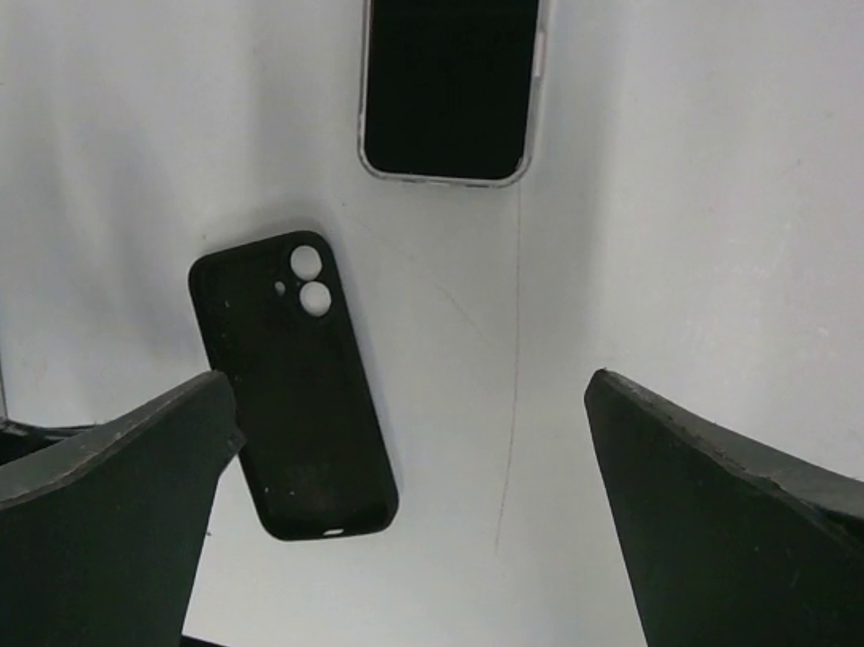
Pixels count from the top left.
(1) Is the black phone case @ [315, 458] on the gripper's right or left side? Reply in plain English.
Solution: The black phone case lies to the gripper's left.
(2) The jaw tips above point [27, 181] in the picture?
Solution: No.
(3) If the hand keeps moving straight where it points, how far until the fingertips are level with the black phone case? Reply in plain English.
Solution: The approach depth from the fingertips to the black phone case is about 6.0 cm.
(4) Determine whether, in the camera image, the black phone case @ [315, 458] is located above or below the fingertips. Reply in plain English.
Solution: In the camera image, the black phone case @ [315, 458] is below the fingertips.
